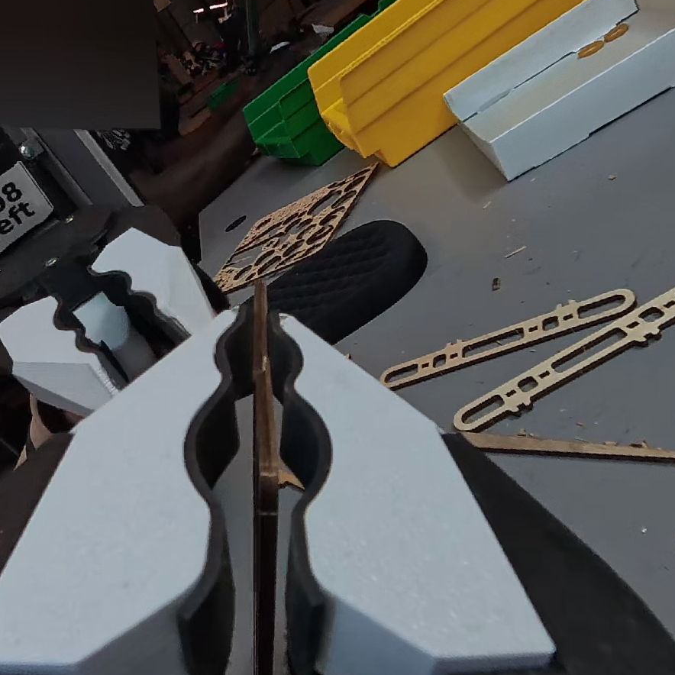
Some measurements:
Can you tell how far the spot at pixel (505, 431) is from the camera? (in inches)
About 10.8 in.

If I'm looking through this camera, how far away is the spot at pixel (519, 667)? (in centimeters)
Approximately 6.5 cm.

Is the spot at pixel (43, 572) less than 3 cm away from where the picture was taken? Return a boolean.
false

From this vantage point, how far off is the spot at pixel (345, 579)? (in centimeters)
It's about 7.1 cm away.

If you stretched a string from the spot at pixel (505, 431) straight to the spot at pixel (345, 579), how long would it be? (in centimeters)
Close to 21.6 cm.

